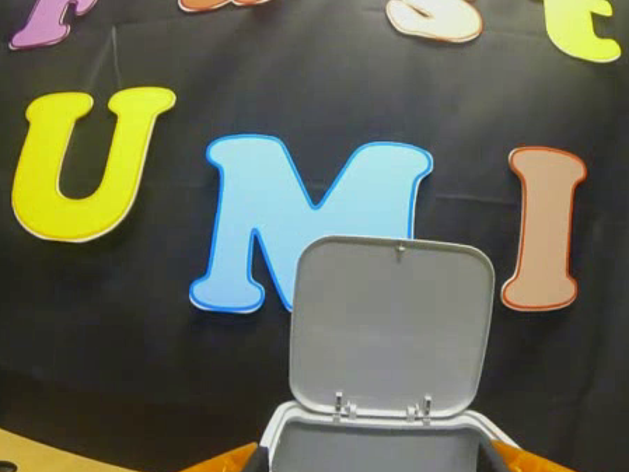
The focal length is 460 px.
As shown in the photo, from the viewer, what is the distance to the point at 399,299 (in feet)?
1.355

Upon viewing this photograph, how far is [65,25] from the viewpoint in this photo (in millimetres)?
716

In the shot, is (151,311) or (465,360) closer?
(465,360)

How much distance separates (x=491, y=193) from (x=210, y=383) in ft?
1.811

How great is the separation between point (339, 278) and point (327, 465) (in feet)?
0.777

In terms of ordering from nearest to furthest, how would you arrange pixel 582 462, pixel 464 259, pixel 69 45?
1. pixel 464 259
2. pixel 582 462
3. pixel 69 45

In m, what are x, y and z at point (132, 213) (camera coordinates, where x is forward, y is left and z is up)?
(0.664, 0.289, 0.043)

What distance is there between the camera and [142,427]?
2.159ft

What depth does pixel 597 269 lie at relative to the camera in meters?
0.661

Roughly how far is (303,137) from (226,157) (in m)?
0.122

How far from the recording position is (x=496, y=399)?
2.131ft

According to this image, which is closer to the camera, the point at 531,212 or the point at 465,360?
the point at 465,360

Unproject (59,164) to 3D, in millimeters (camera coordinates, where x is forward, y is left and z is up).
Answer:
(664, 439, 142)

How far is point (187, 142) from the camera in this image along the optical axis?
2.222ft

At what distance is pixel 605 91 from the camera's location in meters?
0.678

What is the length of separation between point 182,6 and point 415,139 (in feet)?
1.777

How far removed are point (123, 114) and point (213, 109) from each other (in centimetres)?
15.8

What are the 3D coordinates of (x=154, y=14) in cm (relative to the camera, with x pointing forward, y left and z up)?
(72.9, 32.4, 48.6)

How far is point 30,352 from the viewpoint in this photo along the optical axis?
65.8cm

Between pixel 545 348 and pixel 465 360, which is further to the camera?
pixel 545 348

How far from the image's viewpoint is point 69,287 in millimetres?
660

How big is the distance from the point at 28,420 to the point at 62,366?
7.58 inches

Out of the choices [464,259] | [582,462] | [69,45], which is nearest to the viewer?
[464,259]
